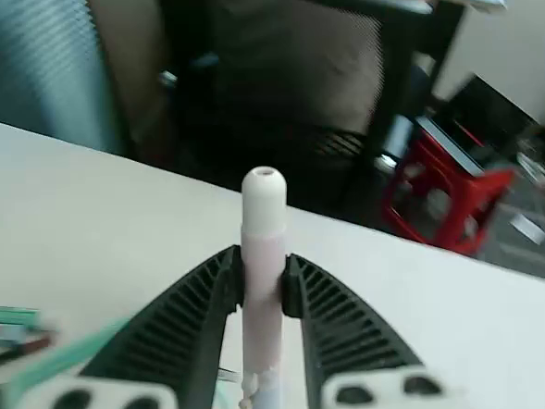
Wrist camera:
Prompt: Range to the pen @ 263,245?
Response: Estimated at 5.4 in.

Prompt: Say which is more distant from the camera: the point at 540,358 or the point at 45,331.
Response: The point at 540,358, it's more distant.

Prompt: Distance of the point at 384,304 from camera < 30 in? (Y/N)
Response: Y.

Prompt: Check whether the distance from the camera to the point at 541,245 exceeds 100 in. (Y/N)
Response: N.

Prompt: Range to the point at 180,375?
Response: Its depth is about 3.5 in.

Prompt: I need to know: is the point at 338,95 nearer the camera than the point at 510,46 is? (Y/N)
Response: Y.

